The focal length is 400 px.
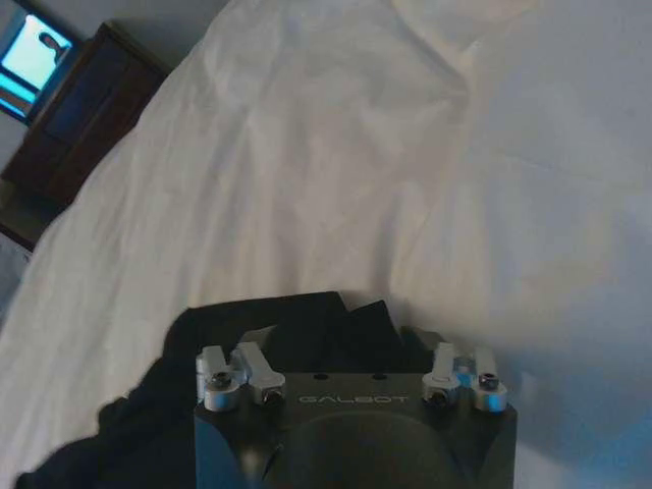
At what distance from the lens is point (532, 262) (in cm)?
16.7

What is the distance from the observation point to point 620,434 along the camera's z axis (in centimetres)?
12.8

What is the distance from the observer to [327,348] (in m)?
0.23

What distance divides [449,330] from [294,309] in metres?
0.11

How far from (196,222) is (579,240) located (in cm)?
37.9

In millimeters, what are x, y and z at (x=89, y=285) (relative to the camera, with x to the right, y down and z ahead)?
(-372, 61, 636)

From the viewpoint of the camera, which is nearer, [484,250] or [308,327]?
[484,250]

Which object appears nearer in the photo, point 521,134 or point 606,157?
point 606,157

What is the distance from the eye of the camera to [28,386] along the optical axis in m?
0.61

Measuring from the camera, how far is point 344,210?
0.29m

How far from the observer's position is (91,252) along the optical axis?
71.4cm

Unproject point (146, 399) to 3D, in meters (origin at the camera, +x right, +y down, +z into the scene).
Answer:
(-0.126, 0.110, 0.286)

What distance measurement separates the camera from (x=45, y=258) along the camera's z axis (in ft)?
3.80

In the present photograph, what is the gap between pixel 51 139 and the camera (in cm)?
245.1

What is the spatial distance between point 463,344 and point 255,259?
0.21 meters

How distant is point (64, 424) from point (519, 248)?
48.8 centimetres

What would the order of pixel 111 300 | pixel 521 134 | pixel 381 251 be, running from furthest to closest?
pixel 111 300, pixel 381 251, pixel 521 134
